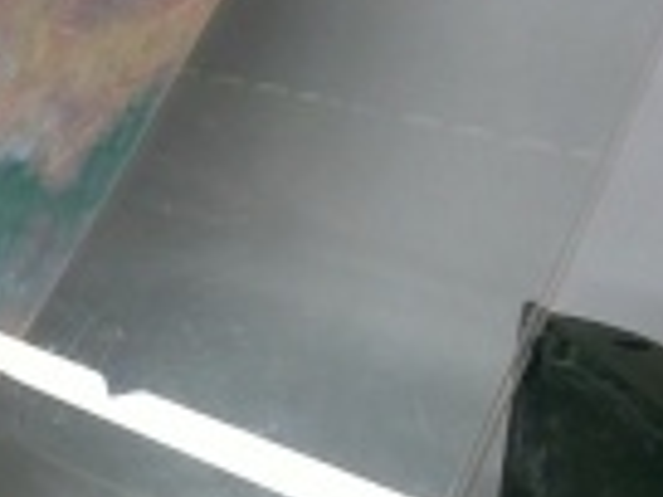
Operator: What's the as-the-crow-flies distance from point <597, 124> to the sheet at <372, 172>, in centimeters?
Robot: Roughly 2.9 cm.
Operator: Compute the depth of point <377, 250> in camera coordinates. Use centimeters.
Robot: It's 14.7 cm away.
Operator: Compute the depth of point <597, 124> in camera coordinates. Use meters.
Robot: 0.146 m from the camera.
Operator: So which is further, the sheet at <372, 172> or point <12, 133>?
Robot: I think the sheet at <372, 172>.
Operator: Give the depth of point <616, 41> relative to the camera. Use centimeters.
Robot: It's roughly 14.9 cm from the lens.
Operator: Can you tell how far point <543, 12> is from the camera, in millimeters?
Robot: I'd estimate 153 mm.
